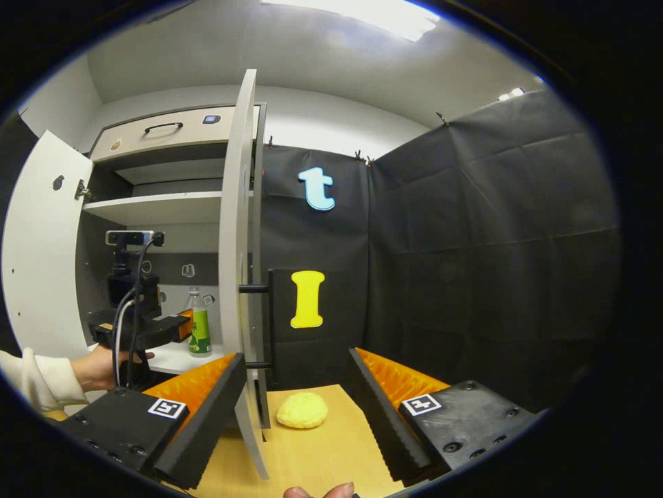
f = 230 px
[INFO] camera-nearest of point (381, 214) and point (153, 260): point (153, 260)
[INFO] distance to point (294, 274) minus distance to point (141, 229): 0.483 m
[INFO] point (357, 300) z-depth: 1.172 m
